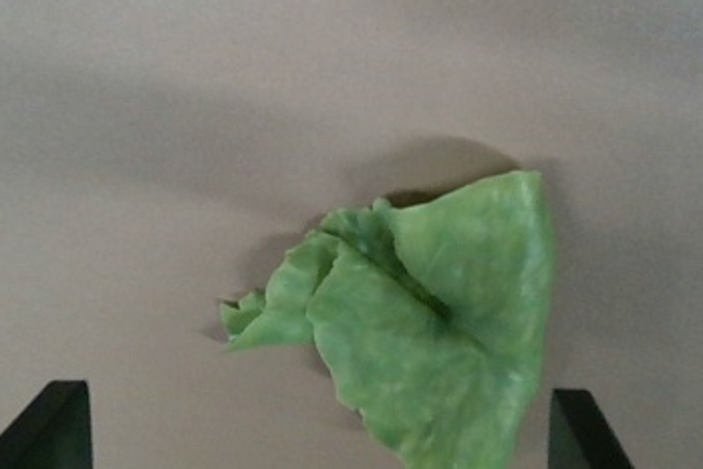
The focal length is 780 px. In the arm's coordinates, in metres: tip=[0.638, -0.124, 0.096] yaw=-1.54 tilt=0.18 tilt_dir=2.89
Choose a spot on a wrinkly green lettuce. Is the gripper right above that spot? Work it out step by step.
Wrinkly green lettuce: at (419, 302)
Where the gripper would land: (351, 257)
Error right in the picture ≈ 0.022 m
Error up in the picture ≈ -0.016 m
Picture right, in the arm's axes = (cos(yaw), sin(yaw)) = (cos(-1.54), sin(-1.54)) = (0.031, -1.000)
Picture up, in the arm's axes = (-sin(yaw), cos(yaw)) = (1.000, 0.031)
Move = error right · picture right + error up · picture up = 0.022 · (0.031, -1.000) + (-0.016) · (1.000, 0.031) = (-0.015, -0.022) m
New position = tip + move = (0.638, -0.124) + (-0.015, -0.022) = (0.623, -0.146) m
Length of the move = √((-0.015)² + (-0.022)²) = 0.027 m
Lined up (within 0.02 m)? 0.027 ≥ 0.02, so no
